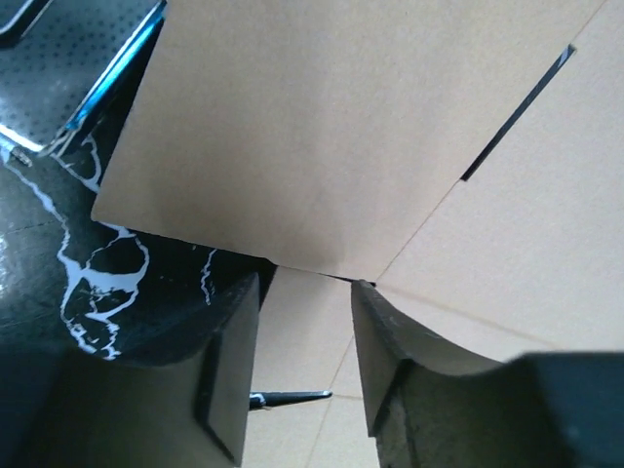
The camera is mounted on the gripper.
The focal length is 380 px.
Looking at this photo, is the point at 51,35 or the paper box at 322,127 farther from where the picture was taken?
The paper box at 322,127
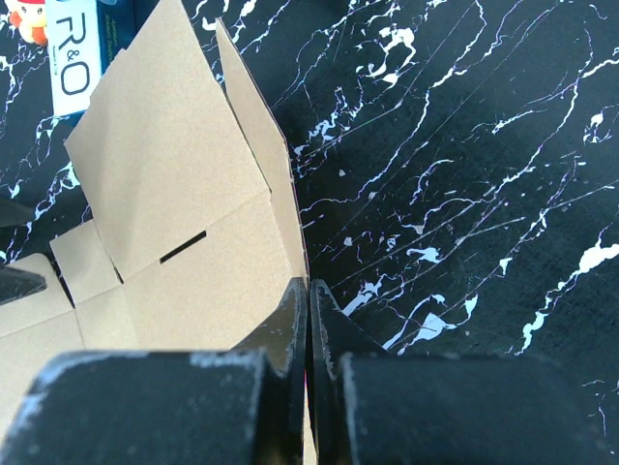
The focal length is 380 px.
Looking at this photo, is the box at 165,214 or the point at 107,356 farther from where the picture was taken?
The box at 165,214
